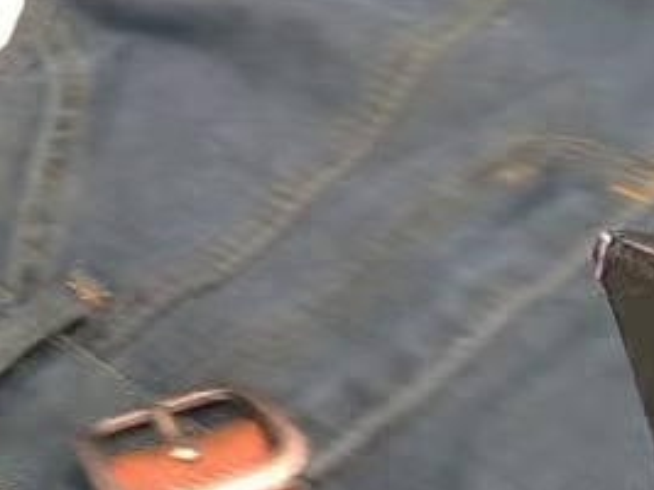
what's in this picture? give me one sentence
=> a blurry close-up of blue denim with stitched seams, a metal buckle with something orange-red showing through it at the bottom, and a dark piece poking in at the right edge.
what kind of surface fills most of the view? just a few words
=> dark blue denim fabric
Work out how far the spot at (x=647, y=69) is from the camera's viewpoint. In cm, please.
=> 28.3
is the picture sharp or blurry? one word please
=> blurry
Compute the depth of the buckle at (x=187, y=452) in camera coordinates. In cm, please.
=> 19.6
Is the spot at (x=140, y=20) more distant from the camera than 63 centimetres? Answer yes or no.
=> no
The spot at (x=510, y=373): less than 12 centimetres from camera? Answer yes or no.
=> no
